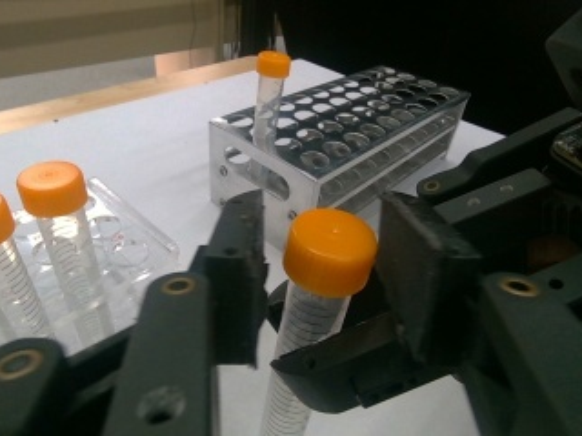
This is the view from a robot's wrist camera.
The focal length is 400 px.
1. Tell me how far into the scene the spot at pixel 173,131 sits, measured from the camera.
approx. 418 mm
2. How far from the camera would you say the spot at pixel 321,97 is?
approx. 342 mm
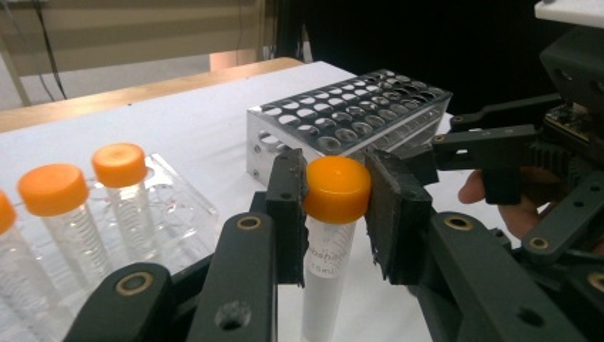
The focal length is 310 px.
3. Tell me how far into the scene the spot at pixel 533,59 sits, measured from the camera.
approx. 871 mm
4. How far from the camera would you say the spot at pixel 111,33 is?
approx. 1336 mm
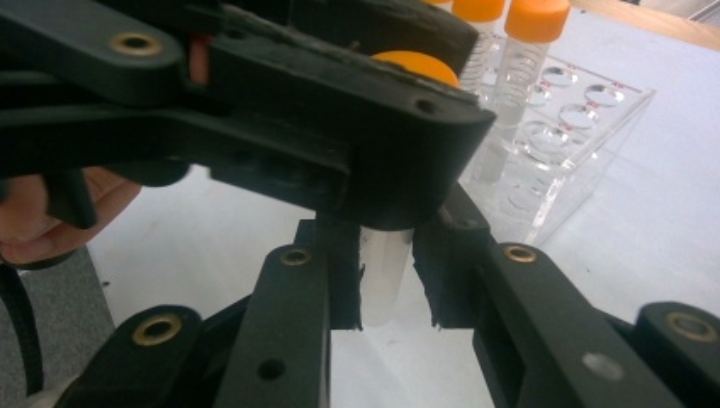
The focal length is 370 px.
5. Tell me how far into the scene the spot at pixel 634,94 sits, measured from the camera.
approx. 177 mm
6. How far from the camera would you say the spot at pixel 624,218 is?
approx. 217 mm
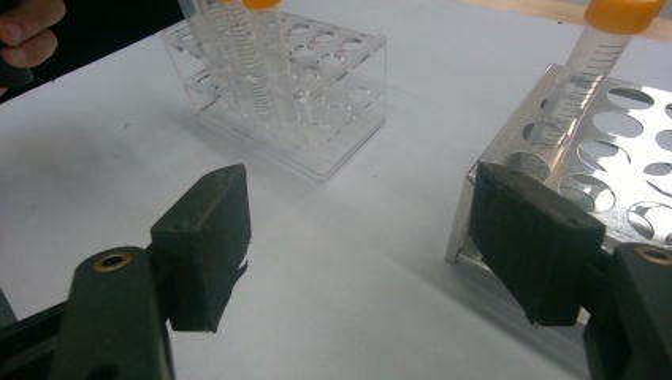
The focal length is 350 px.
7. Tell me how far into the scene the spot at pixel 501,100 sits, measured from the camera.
approx. 285 mm
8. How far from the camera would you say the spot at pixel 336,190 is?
approx. 241 mm
